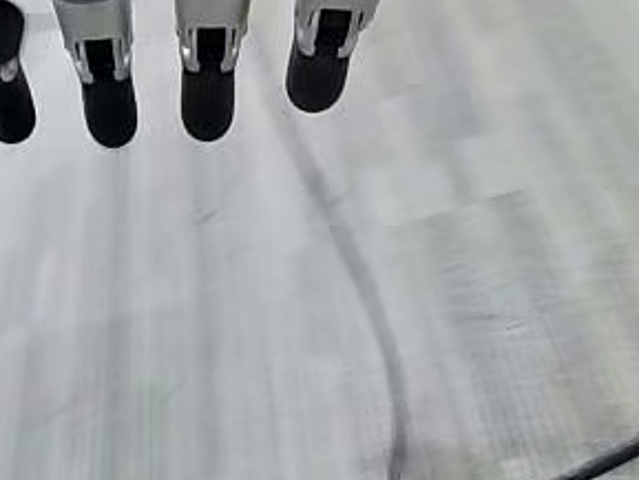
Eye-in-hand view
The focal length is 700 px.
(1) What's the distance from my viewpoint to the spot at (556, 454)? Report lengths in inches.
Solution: 23.6 inches
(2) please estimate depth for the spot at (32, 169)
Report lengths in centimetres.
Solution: 85.0 centimetres
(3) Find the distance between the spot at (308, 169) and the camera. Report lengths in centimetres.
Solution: 77.6 centimetres
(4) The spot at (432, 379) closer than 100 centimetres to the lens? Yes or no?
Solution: Yes
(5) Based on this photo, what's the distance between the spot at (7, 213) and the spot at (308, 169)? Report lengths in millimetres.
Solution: 382 millimetres
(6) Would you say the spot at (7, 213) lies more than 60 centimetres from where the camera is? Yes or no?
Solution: Yes
